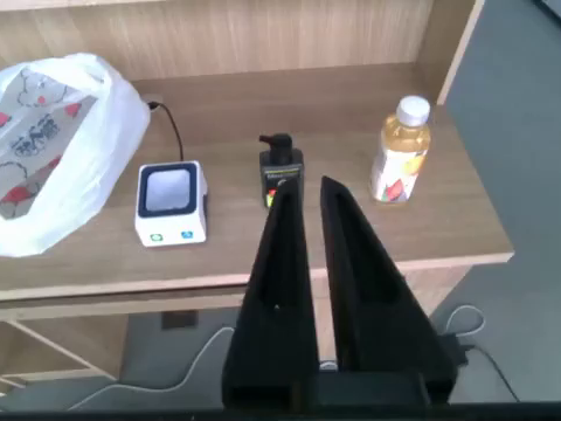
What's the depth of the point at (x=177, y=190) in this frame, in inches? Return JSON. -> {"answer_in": 22.2}
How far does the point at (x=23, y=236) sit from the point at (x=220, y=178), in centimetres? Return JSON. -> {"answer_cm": 29.9}
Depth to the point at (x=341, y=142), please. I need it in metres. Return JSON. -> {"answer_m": 0.703}
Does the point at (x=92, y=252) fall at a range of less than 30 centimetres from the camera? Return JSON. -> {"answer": false}
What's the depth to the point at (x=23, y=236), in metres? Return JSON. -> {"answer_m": 0.520}
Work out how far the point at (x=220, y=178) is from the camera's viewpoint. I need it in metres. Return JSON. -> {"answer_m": 0.657}
